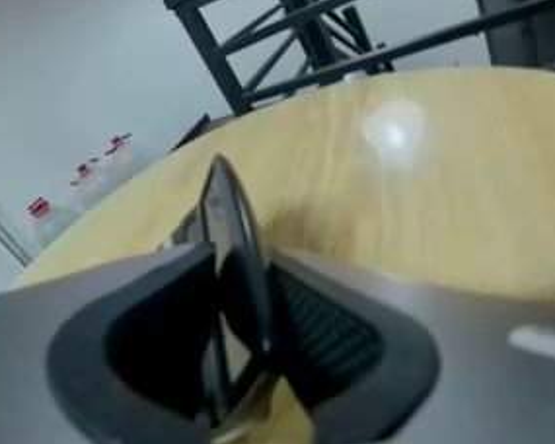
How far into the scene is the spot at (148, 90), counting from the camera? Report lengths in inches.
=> 74.5 inches
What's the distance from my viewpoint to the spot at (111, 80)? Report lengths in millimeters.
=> 1626 millimeters
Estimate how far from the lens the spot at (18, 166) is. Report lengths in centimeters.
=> 121.7 centimeters
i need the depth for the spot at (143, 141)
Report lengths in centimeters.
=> 190.5 centimeters
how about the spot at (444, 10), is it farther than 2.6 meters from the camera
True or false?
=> True
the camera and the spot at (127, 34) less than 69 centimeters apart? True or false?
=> False
